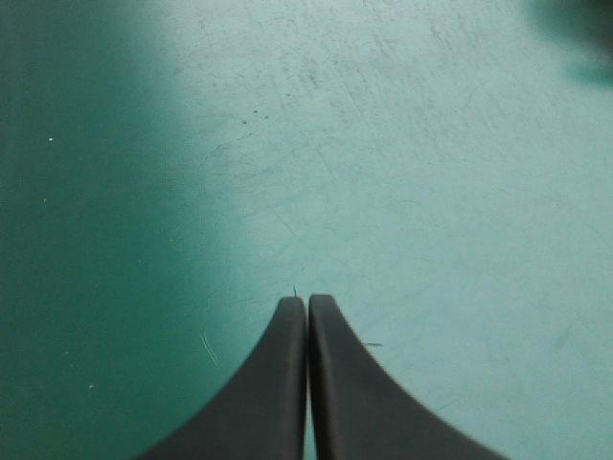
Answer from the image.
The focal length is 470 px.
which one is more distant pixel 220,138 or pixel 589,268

pixel 220,138

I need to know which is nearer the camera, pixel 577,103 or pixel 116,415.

pixel 116,415

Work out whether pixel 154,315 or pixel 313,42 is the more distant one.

pixel 313,42

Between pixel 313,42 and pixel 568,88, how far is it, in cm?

19.8

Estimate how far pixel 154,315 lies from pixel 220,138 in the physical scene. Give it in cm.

13.1

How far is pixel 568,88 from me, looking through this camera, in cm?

36.0

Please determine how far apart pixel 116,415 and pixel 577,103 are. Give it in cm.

36.2

